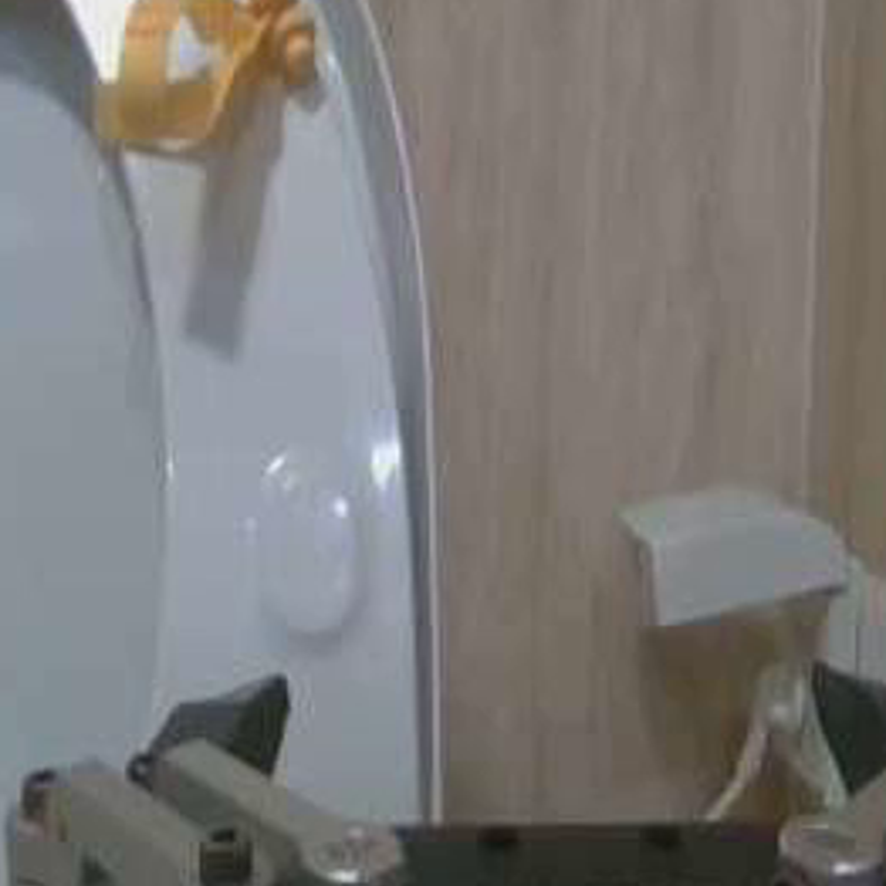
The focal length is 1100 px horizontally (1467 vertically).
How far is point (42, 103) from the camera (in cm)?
41.7
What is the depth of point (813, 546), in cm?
59.2
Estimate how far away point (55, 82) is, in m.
0.417
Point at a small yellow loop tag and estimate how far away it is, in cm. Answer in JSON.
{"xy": [258, 35], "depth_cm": 36.1}
